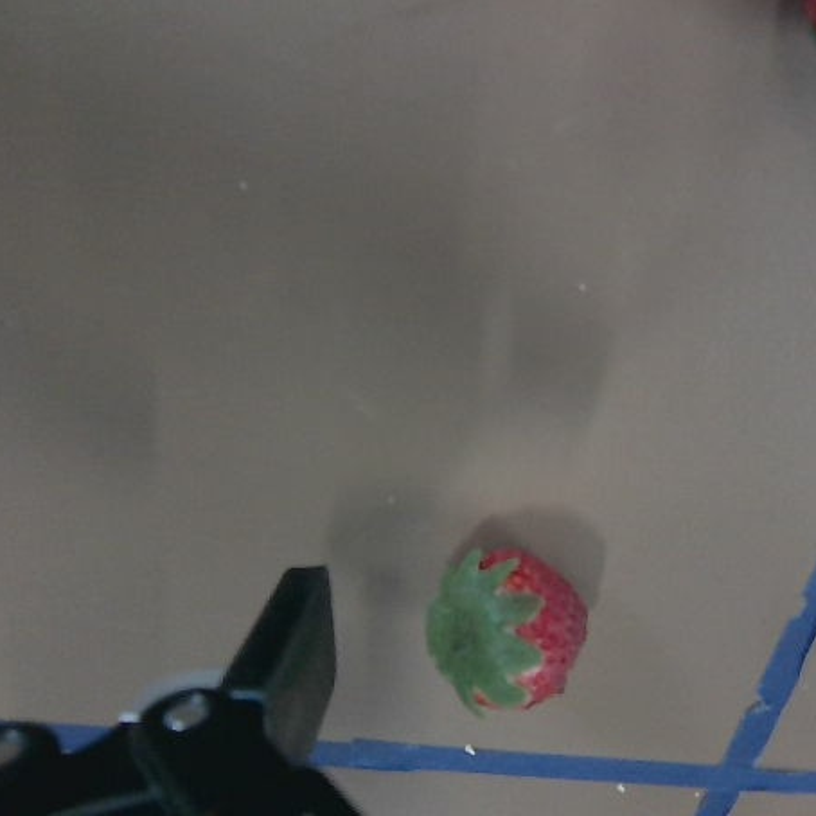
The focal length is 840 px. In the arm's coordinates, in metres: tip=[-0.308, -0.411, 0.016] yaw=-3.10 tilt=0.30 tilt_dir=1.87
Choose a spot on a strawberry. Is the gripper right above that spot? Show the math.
Strawberry: pixel (504, 619)
Spot straight below the gripper: (567, 516)
Offset right in the picture ≈ -0.015 m
Offset up in the picture ≈ -0.007 m
Picture right, in the arm's axes = (cos(yaw), sin(yaw)) = (cos(-3.10), sin(-3.10)) = (-0.999, -0.042)
Picture up, in the arm's axes = (-sin(yaw), cos(yaw)) = (0.042, -0.999)
Move = offset right * picture right + offset up * picture up = -0.015 * (-0.999, -0.042) + (-0.007) * (0.042, -0.999) = (0.015, 0.008) m
Target = tip + move = (-0.308, -0.411) + (0.015, 0.008) = (-0.293, -0.403) m
Distance to move = sqrt(0.015^2 + 0.008^2) = 0.017 m
Lined up (within 0.02 m)? 0.017 < 0.02, so yes
